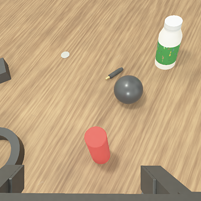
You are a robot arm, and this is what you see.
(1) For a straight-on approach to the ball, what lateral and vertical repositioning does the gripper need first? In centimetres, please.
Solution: right 8.5 centimetres, then up 7.5 centimetres
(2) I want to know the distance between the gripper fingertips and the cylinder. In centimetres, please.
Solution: roughly 16.8 centimetres
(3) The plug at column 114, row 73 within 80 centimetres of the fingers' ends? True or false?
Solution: true
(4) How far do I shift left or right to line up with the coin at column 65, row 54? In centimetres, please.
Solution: left 4.3 centimetres
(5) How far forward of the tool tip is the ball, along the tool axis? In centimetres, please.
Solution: roughly 24.9 centimetres
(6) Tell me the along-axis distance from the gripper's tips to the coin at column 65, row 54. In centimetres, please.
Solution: roughly 39.6 centimetres
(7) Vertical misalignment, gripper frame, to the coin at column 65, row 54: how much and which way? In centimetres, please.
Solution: up 16.9 centimetres
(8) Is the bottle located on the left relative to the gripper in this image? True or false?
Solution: false
